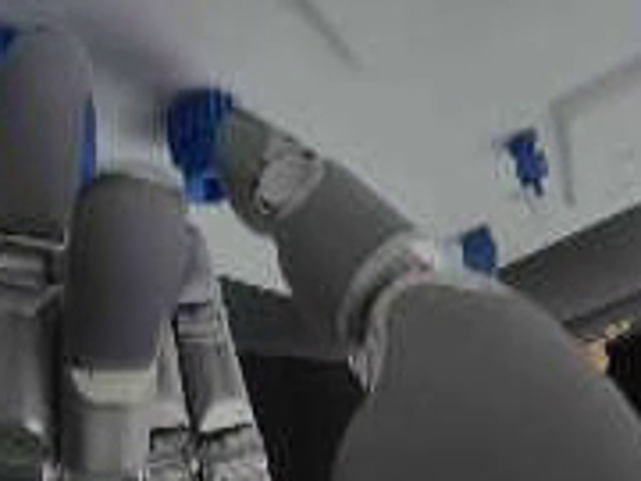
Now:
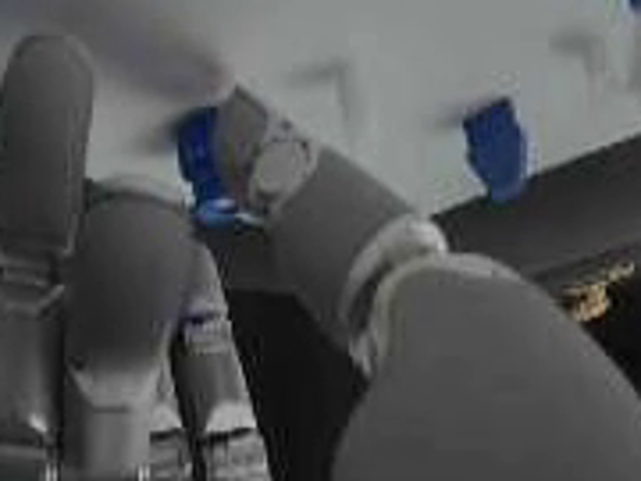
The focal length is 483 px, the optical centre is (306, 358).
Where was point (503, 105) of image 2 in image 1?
[483, 228]
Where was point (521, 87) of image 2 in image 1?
[494, 217]
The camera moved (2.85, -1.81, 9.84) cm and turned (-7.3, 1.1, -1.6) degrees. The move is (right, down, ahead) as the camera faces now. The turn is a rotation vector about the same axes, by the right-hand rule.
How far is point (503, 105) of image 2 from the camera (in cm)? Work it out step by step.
In image 1: (483, 228)
Lens distortion: too large to triangulate
Depth by eye ≈ 14.6 cm
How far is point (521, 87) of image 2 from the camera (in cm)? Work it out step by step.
In image 1: (494, 217)
Lens distortion: too large to triangulate
Depth by eye ≈ 14.0 cm
